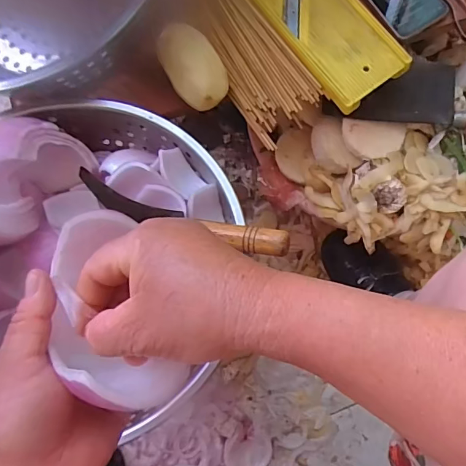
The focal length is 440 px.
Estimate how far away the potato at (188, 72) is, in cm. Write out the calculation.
Edge pixels: (169, 23), (215, 106)
Actual span across the line of sight ~ 10.8 cm
Span in pixels = sqrt((215 - 169)**2 + (106 - 23)**2) = 95 px
Depth = focal length * actual span / span in pixels = 440 * 10.8 / 95 = 50.0 cm
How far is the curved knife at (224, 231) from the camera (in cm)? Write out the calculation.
Edge pixels: (83, 182), (289, 247)
Actual span across the line of sight ~ 20.8 cm
Span in pixels = sqrt((289 - 83)**2 + (247 - 182)**2) = 216 px
Depth = focal length * actual span / span in pixels = 440 * 20.8 / 216 = 42.4 cm
